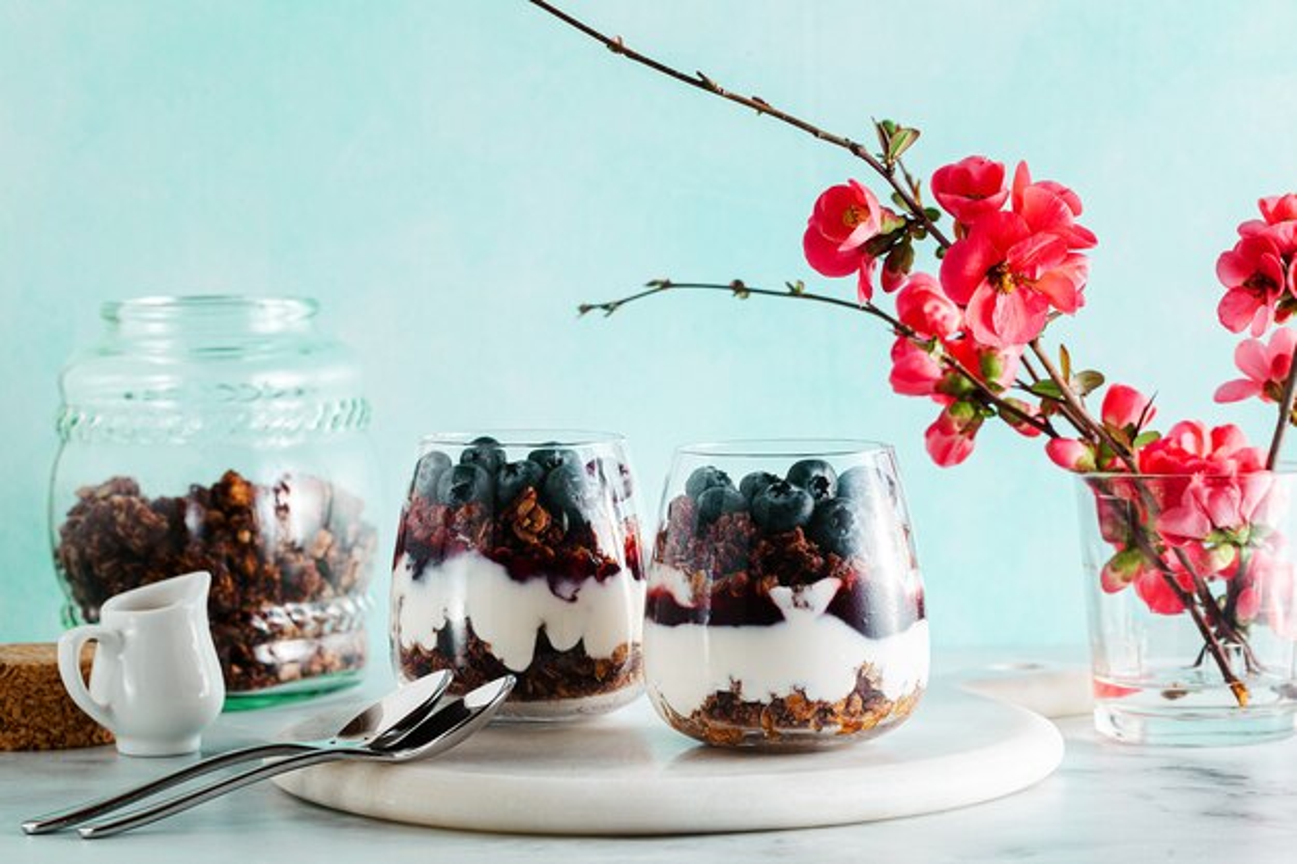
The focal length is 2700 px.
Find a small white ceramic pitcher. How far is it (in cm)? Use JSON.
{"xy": [150, 668], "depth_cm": 87.1}
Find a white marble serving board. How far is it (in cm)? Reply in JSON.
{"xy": [699, 775], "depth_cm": 76.1}
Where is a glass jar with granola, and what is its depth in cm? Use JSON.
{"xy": [224, 483], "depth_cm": 97.1}
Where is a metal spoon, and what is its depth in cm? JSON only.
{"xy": [409, 751], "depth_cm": 78.1}
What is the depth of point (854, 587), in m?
0.777
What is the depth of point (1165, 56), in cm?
111.5
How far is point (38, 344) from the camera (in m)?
1.099
